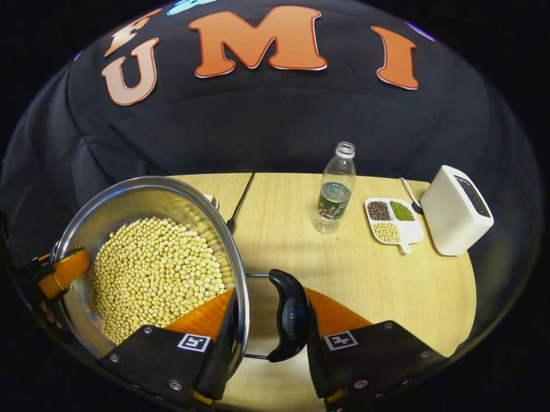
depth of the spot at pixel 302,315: 10.1 cm
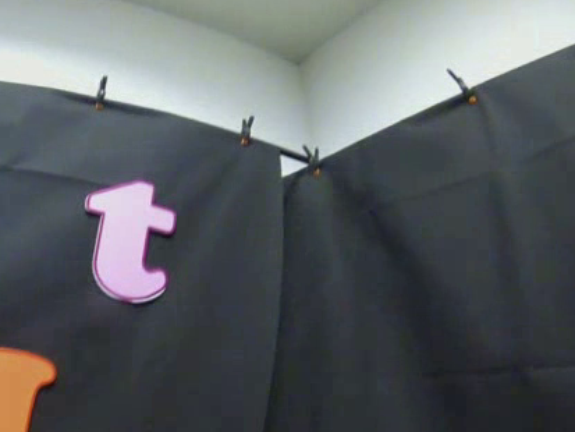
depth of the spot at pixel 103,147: 89.9 cm
